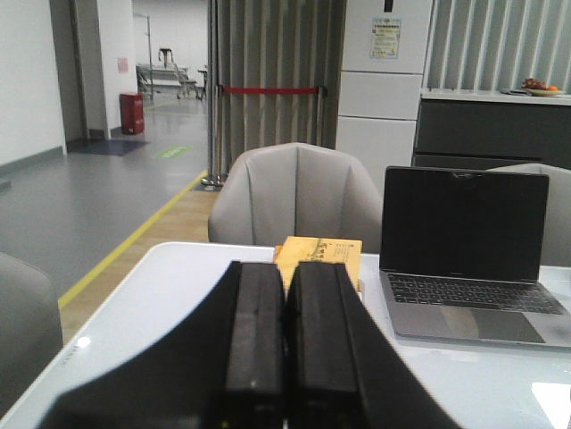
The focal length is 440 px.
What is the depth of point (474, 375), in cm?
59.6
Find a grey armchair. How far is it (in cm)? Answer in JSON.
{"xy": [284, 189], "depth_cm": 122.1}
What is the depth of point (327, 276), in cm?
10.5
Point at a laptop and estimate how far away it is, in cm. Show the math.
Location: (462, 236)
Edges: (381, 250), (539, 259)
Size in the image = sqrt((539 - 381)**2 + (259 - 250)**2) = 158 px
Physical size ~ 29.4 cm
Distance = focal length * physical size / size in the image = 440 * 29.4 / 158 = 81.9 cm
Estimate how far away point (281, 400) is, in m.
0.070
